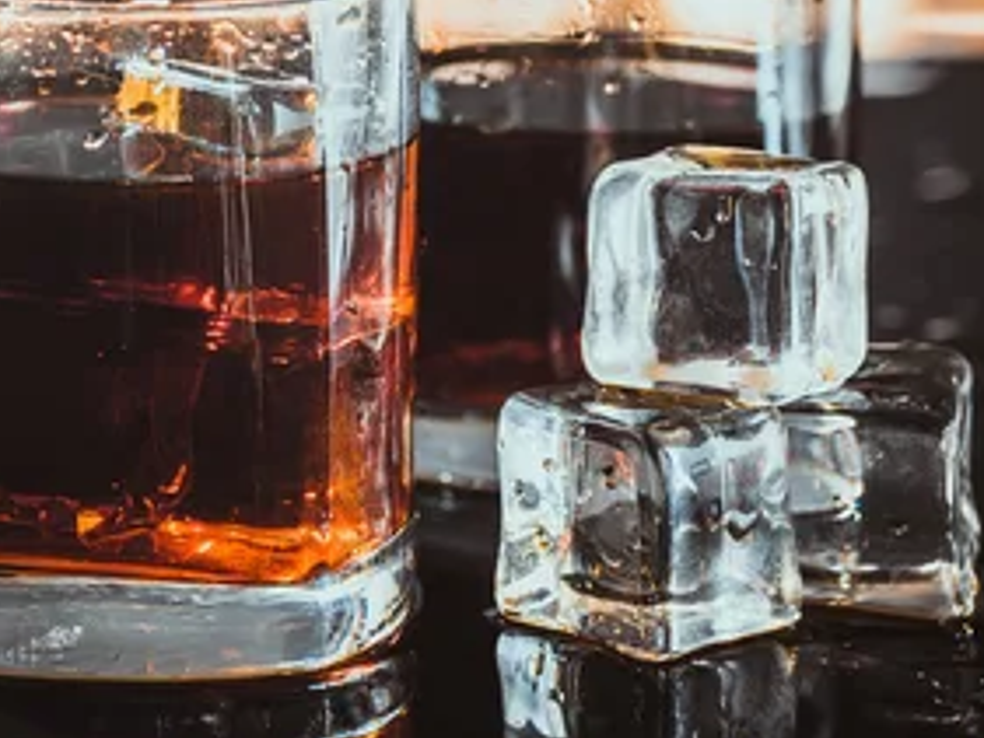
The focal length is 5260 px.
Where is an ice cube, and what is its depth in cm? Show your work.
Location: (642, 519)
Edge pixels: (499, 477), (796, 564)
Apparent size = √((796 − 499)² + (564 − 477)²) = 309 px
Real size ≈ 4.1 cm
Distance = focal length × real size / apparent size = 5260 × 4.1 / 309 = 69.8 cm
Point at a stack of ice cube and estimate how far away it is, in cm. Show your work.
Location: (733, 421)
Edge pixels: (698, 648), (772, 159)
Apparent size = √((772 − 698)² + (648 − 159)²) = 495 px
Real size ≈ 6.6 cm
Distance = focal length × real size / apparent size = 5260 × 6.6 / 495 = 70.1 cm
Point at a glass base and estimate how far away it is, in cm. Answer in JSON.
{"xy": [117, 620], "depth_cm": 67.6}
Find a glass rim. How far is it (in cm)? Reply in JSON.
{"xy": [141, 1], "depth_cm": 67.0}
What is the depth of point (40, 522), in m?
0.68
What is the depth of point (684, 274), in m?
0.69
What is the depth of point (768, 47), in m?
0.76
